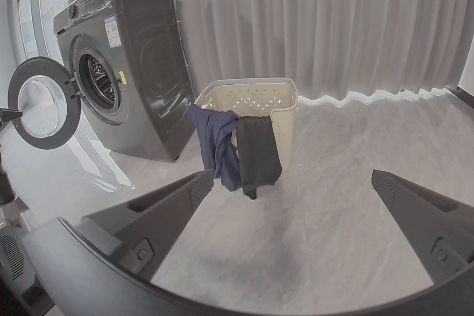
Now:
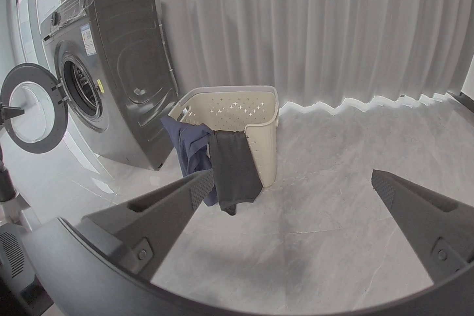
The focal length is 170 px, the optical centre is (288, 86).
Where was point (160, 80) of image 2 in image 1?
[176, 76]
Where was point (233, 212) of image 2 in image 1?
[254, 196]
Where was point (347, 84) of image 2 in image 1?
[351, 78]
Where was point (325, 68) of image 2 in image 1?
[332, 64]
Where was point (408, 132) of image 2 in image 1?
[409, 122]
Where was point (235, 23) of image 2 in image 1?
[248, 21]
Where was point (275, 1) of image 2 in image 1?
[287, 1]
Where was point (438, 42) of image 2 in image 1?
[436, 40]
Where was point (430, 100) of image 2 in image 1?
[429, 94]
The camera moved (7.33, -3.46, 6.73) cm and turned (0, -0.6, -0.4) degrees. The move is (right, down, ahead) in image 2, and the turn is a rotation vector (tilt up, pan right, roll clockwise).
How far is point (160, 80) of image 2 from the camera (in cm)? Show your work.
Match in image 1: (176, 76)
Lens distortion: too large to triangulate
Estimated depth: about 73.5 cm
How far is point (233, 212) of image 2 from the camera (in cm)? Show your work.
Match in image 1: (254, 196)
Lens distortion: too large to triangulate
Estimated depth: about 51.6 cm
